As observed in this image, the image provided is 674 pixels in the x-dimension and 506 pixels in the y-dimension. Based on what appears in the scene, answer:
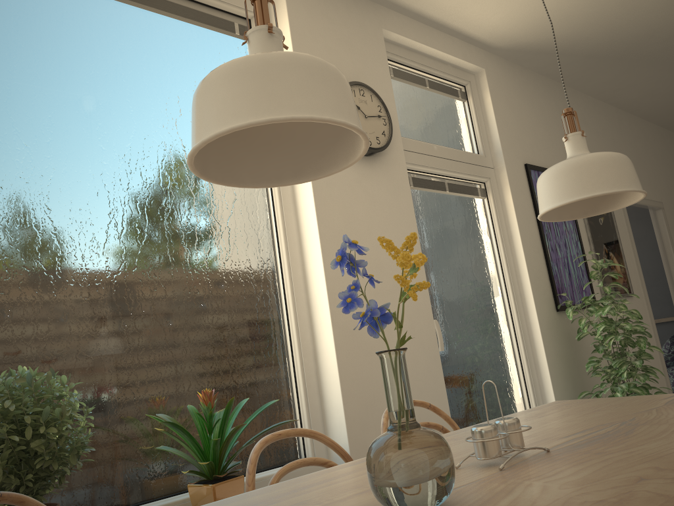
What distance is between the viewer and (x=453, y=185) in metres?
3.52

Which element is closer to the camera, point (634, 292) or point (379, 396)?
point (379, 396)

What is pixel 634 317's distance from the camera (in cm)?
327

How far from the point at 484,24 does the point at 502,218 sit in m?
1.21

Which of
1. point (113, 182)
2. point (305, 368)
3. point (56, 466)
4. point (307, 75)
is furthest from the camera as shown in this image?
point (305, 368)

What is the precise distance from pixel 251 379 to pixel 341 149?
1715mm

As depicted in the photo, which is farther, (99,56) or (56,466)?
(99,56)

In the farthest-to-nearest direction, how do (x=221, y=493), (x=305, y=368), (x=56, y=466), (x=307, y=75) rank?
(x=305, y=368), (x=221, y=493), (x=56, y=466), (x=307, y=75)

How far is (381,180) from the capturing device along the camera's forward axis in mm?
2911

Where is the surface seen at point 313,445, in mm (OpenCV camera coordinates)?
(-97, 817, 2432)

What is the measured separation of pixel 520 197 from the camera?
3.78 m

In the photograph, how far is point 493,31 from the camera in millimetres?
3728

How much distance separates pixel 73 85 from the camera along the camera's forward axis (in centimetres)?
216

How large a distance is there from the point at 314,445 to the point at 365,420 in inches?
9.3

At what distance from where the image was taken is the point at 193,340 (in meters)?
2.23

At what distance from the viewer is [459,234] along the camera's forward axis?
3440mm

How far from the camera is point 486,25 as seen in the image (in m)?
3.65

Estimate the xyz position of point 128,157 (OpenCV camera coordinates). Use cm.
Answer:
(-80, -35, 224)

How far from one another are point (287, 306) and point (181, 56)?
3.84 feet

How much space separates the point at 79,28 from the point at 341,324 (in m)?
1.56

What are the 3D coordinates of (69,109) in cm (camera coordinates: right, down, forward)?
(-98, -51, 213)

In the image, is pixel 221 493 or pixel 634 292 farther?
pixel 634 292

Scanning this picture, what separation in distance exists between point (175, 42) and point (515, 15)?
2.16m
